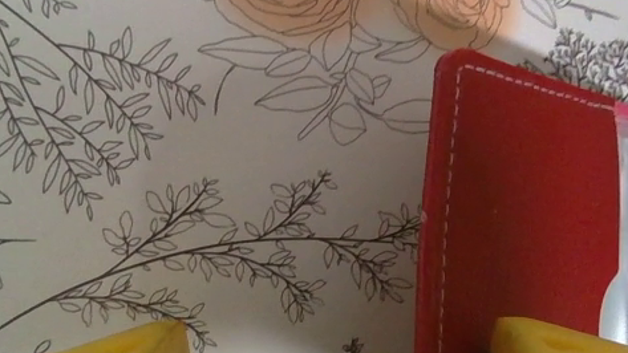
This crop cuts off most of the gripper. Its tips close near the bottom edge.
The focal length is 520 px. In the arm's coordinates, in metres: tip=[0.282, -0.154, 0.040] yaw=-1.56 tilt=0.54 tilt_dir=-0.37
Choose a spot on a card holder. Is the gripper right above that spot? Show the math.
Card holder: pixel (511, 232)
Spot straight below the gripper: (315, 306)
Error right in the picture ≈ 0.037 m
Error up in the picture ≈ 0.018 m
Picture right, in the arm's axes = (cos(yaw), sin(yaw)) = (cos(-1.56), sin(-1.56)) = (0.011, -1.000)
Picture up, in the arm's axes = (-sin(yaw), cos(yaw)) = (1.000, 0.011)
Move = error right × picture right + error up × picture up = 0.037 × (0.011, -1.000) + 0.018 × (1.000, 0.011) = (0.018, -0.037) m
Target = tip + move = (0.282, -0.154) + (0.018, -0.037) = (0.300, -0.191) m
Distance to move = √(0.018² + (-0.037)²) = 0.041 m
Lined up (within 0.02 m)? 0.041 ≥ 0.02, so no
